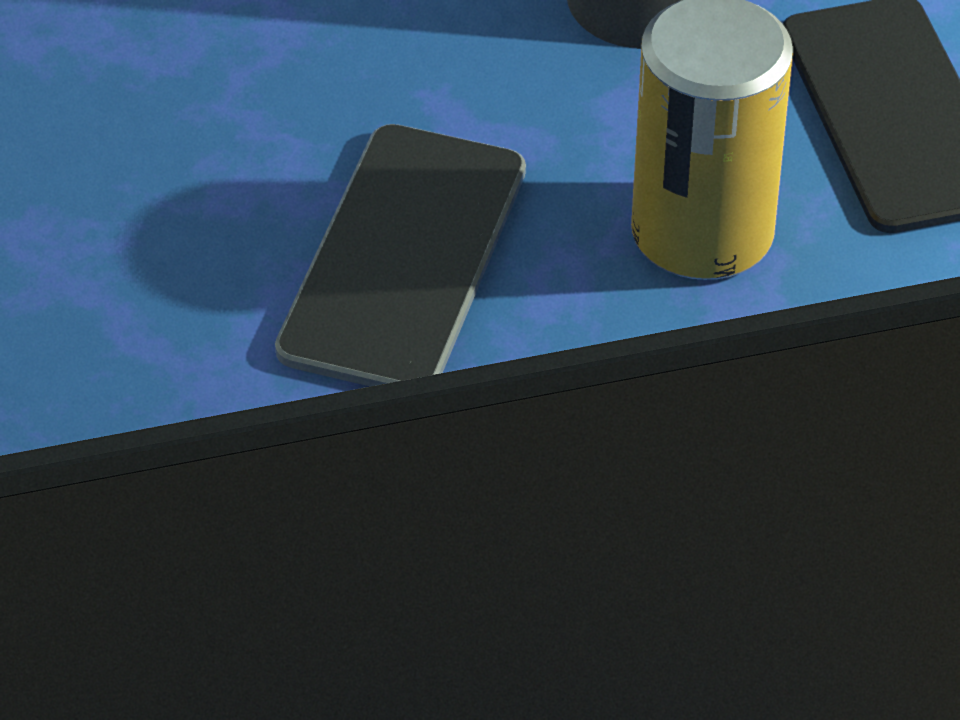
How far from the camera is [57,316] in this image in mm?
1582

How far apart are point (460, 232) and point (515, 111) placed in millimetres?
92

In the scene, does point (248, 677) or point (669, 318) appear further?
point (669, 318)

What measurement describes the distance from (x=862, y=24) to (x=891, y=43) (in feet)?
0.06

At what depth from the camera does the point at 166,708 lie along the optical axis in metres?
1.06

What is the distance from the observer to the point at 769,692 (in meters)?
1.14

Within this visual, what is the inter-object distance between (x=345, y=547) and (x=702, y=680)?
15.4 cm

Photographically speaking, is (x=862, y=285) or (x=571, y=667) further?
(x=862, y=285)

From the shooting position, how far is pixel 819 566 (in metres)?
1.09

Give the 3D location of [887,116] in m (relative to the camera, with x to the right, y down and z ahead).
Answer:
(0.193, -0.115, 1.660)

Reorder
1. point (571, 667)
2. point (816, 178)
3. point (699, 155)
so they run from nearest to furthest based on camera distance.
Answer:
point (571, 667)
point (699, 155)
point (816, 178)

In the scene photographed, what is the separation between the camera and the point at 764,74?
151.4 cm

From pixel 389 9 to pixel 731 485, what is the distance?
711mm

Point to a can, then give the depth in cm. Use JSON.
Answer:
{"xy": [710, 136], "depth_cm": 152.6}

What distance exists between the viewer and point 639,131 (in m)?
1.56

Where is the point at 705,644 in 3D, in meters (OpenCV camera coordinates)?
(0.071, 0.090, 1.108)

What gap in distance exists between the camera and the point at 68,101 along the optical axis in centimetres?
167.5

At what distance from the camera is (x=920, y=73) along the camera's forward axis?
168.0cm
